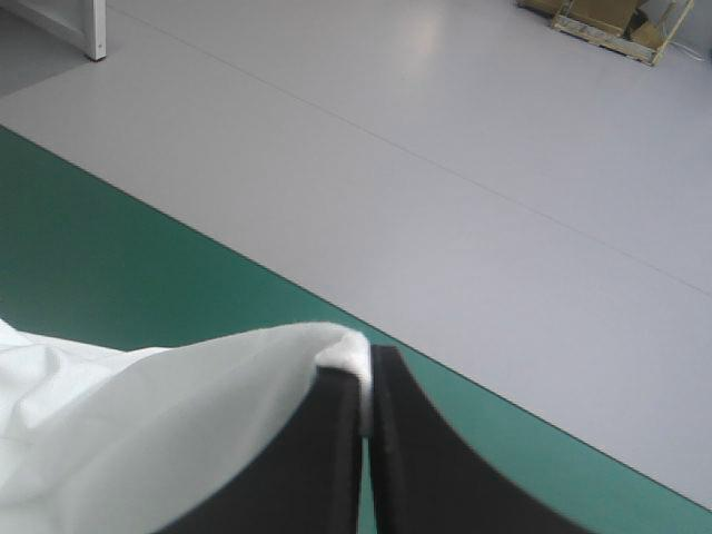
Does the point at (570, 486) or the point at (433, 493) sit farther from the camera? Answer: The point at (570, 486).
camera to the point at (425, 444) distance pls
Roughly is fine. Answer: 8 centimeters.
which is deeper the point at (426, 374) or the point at (345, 511) Answer: The point at (426, 374).
Camera distance of the point at (124, 264)? Roughly is fine. Answer: 44 centimeters.
Estimate depth: the point at (47, 315). Roughly is fine. Answer: 38 centimeters.
